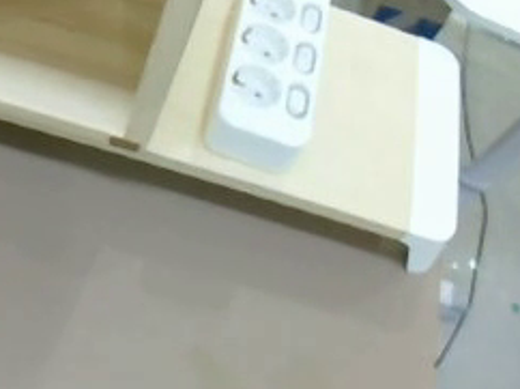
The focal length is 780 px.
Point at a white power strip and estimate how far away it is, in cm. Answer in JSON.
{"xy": [265, 104], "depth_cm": 53.6}
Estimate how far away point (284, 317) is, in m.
0.574
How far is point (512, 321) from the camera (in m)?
1.654
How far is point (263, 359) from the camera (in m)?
0.559
